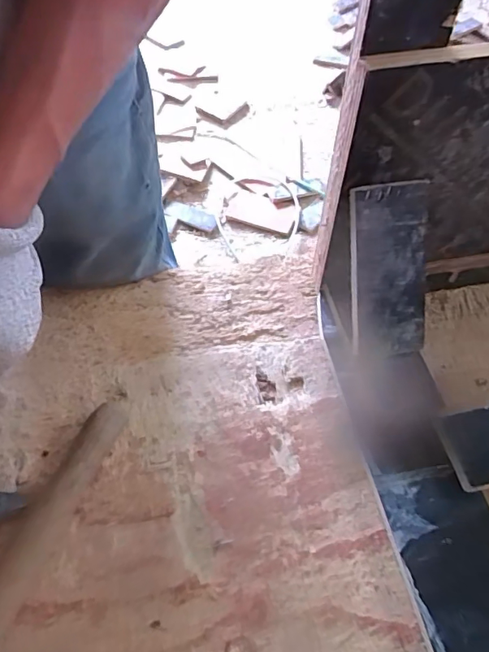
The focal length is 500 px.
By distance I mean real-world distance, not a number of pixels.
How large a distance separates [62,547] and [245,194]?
1.392 metres

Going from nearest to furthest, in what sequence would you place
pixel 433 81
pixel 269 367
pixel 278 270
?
pixel 433 81
pixel 269 367
pixel 278 270

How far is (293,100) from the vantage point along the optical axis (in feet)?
6.359

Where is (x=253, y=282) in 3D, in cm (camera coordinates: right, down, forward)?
(0.9, -4.8, 54.4)

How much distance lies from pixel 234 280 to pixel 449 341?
0.761 feet

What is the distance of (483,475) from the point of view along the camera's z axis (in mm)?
385

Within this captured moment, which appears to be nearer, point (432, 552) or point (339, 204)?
point (432, 552)

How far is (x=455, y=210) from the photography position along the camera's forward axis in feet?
1.488

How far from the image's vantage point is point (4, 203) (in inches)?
10.39

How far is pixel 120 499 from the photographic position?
1.320 ft

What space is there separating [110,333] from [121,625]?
26.1 cm

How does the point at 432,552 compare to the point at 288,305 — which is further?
the point at 288,305

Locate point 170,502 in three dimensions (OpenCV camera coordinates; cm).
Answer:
(-6.0, 14.2, 40.1)

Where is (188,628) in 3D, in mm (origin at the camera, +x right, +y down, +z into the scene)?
(-40, 213, 349)

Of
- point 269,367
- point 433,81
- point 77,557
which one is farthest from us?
point 269,367

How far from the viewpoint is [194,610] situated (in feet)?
1.167

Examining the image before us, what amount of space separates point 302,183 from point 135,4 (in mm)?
1426

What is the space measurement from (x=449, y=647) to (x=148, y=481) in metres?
0.246

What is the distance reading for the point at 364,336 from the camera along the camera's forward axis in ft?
1.415

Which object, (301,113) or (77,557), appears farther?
(301,113)

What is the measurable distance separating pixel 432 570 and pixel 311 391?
0.562 feet

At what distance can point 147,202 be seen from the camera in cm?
47.0

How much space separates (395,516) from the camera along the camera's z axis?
383 millimetres
